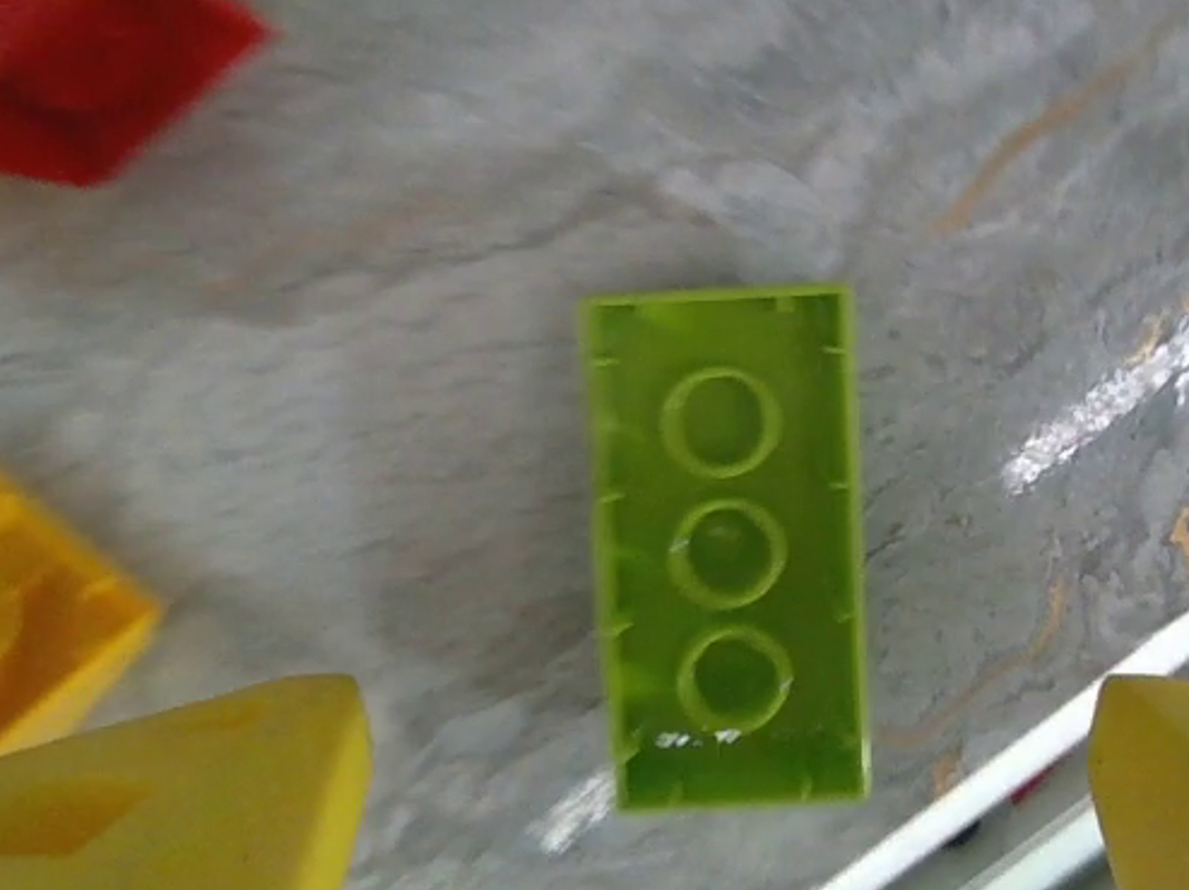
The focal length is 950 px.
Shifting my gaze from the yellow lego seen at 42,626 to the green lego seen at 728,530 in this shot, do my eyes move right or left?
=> Right
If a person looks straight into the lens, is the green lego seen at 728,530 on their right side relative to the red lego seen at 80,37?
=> No
